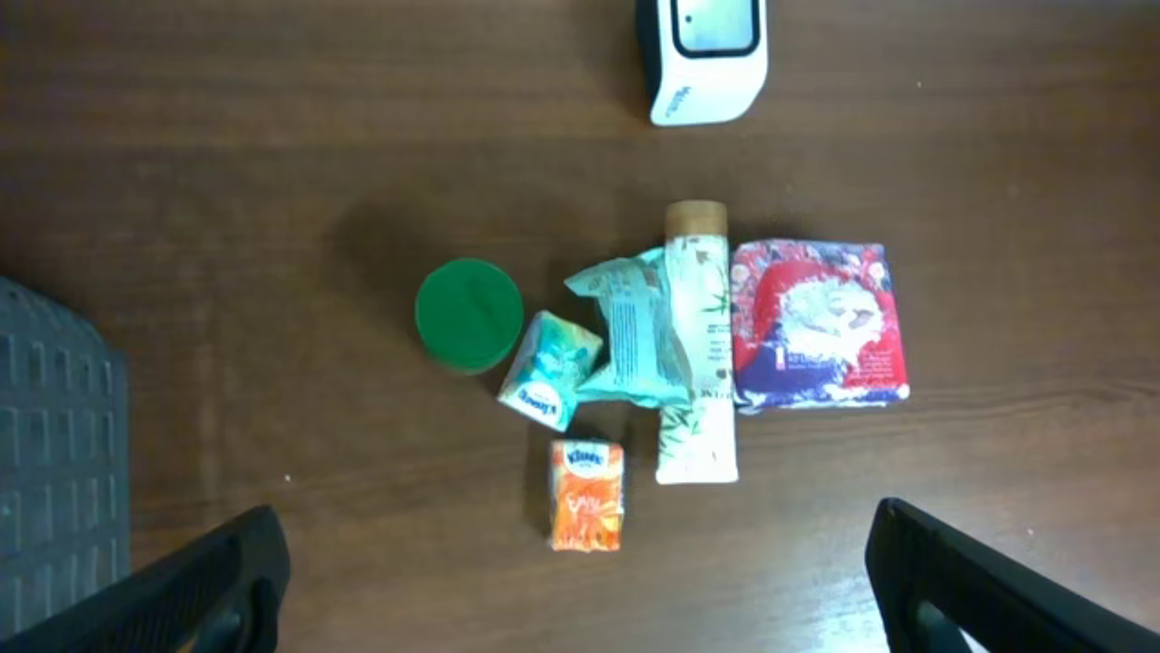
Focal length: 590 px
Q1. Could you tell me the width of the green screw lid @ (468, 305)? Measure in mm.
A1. About 67 millimeters.

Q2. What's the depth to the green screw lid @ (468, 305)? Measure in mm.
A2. It's about 362 millimeters away.

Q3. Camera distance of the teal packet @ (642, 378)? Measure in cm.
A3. The depth is 40.9 centimeters.

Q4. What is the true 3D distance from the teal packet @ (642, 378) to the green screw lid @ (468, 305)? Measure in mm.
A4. Roughly 130 millimeters.

